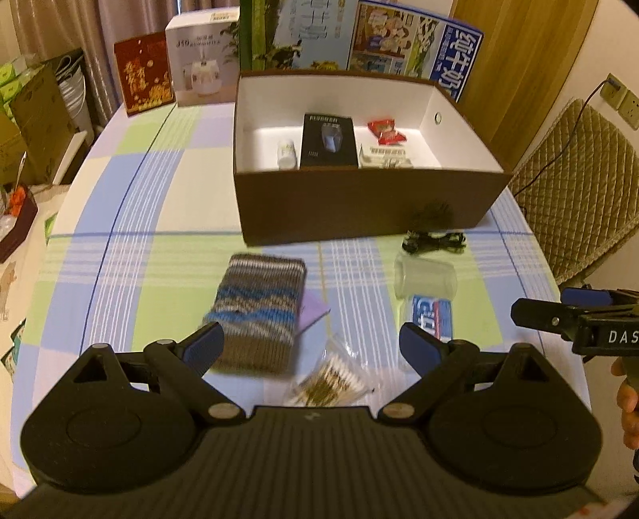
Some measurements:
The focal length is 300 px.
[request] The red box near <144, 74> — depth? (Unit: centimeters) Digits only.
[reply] 41.4
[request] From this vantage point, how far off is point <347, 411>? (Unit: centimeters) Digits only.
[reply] 6.2
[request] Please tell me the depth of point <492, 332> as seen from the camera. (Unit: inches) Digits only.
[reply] 12.6
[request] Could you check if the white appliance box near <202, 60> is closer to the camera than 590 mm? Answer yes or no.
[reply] Yes
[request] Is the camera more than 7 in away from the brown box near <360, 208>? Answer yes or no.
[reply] Yes
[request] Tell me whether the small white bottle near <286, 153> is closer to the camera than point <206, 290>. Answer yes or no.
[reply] No
